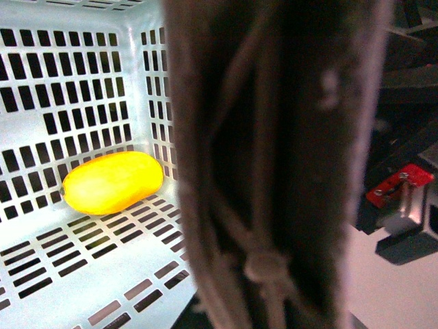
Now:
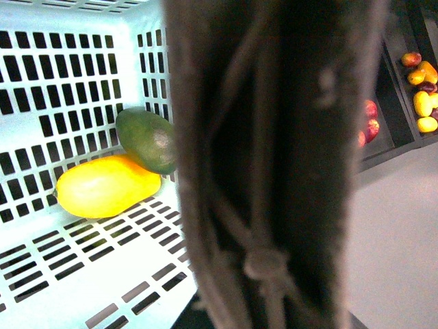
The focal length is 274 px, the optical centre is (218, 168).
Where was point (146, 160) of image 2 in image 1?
moved
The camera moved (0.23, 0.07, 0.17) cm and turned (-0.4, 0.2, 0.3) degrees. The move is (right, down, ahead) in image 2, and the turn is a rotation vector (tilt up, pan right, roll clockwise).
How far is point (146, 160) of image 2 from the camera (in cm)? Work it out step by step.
Match in image 1: it moved, so can't triangulate
Depth by eye ≈ 26.6 cm
